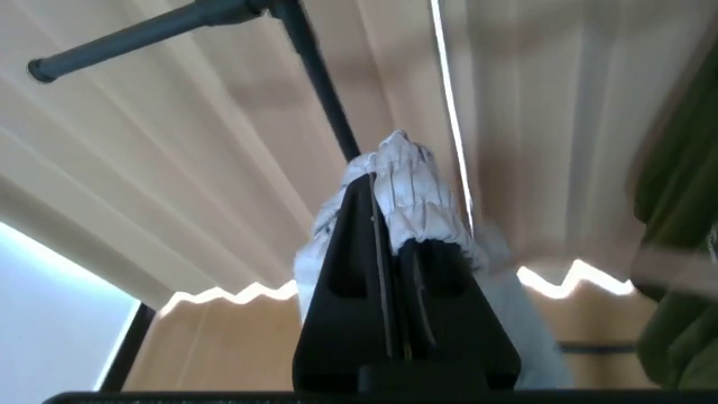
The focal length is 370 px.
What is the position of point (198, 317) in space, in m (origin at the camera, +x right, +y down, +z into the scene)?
(-0.660, 0.485, 1.516)

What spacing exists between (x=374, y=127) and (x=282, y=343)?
3.197ft

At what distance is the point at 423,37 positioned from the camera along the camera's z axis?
52.4 centimetres

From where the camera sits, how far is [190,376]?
1397 mm

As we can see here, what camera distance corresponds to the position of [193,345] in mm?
1459

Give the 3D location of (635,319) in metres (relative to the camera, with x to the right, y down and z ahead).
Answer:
(0.752, 0.319, 0.968)

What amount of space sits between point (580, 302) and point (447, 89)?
81.9 cm

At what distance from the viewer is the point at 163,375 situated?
143.6cm

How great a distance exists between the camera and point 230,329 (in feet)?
4.702

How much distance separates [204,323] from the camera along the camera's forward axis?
1.487m

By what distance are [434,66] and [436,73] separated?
1.3cm

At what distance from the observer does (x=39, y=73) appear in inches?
13.85

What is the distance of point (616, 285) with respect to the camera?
3.363ft

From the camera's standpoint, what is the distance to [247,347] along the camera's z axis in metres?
1.370

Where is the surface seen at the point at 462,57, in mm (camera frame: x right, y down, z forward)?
(159, -213, 542)

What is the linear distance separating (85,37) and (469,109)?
64.2 centimetres

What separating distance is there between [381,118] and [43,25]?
0.574 metres
